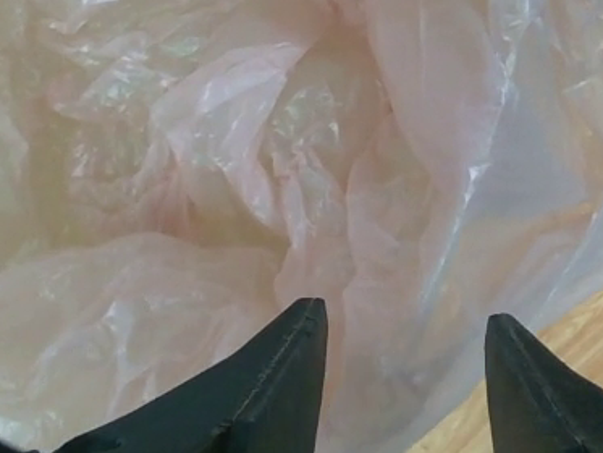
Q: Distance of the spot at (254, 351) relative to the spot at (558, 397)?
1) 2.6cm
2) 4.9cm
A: 2
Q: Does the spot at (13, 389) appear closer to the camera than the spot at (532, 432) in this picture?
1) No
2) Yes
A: 1
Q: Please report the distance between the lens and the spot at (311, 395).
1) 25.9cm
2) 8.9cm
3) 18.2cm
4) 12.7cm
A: 4
